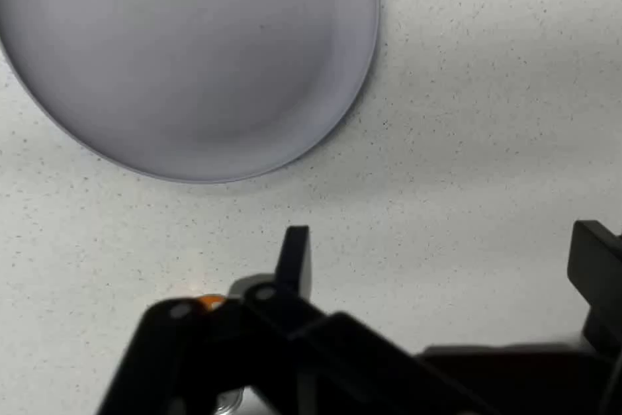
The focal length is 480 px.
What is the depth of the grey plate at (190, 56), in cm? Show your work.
Physical size ≈ 25.5 cm
Edges: (14, 68), (368, 68)
Size in the image = 368 - 14 = 354 px
Distance = focal length × physical size / size in the image = 480 × 25.5 / 354 = 34.6 cm
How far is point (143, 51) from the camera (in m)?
0.357
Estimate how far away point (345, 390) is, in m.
0.083
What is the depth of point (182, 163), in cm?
39.7
